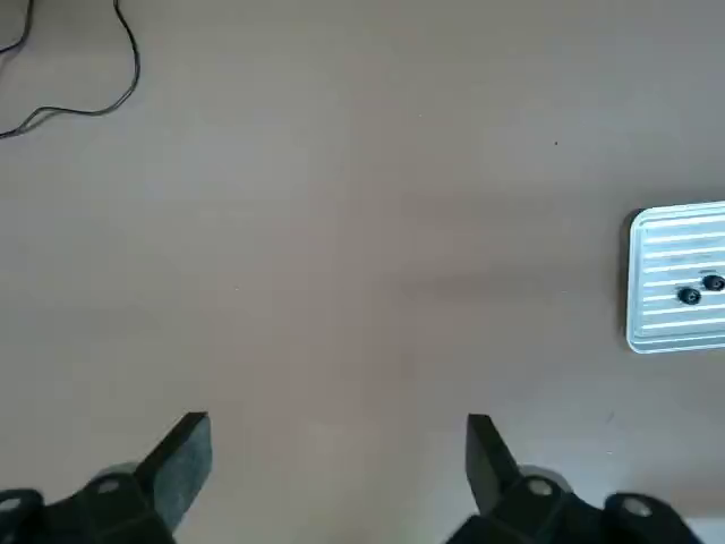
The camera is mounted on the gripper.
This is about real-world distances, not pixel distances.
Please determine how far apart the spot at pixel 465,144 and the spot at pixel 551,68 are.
14 centimeters.
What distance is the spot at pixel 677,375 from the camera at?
62 centimeters.
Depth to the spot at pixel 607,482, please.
66 centimeters.
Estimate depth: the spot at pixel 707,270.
58 centimeters.
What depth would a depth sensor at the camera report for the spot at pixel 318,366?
62 centimeters.
